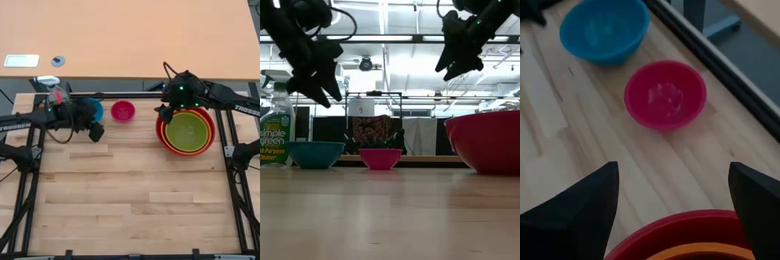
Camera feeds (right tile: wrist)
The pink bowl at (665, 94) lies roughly 28 centimeters from the fingertips.
